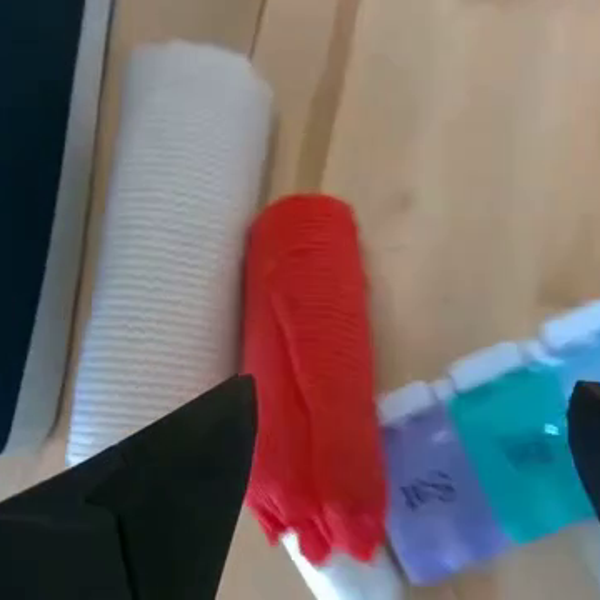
[request] Which way and how far, on each of its three axes, should the hand travel to reach the white ribbed roll located at (167, 250), in inches? Roughly is fine. Answer in JSON. Count left and up and forward as positive.
[reply] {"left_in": 3, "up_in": 0, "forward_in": 3}
